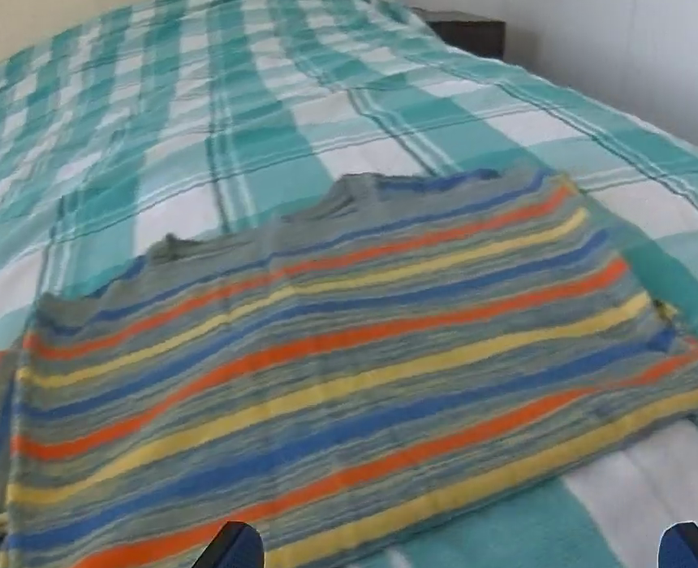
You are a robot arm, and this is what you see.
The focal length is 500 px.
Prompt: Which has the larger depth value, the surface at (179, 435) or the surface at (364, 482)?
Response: the surface at (179, 435)

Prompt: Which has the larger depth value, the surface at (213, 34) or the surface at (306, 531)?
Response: the surface at (213, 34)

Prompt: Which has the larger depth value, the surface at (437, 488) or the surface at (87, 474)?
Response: the surface at (87, 474)

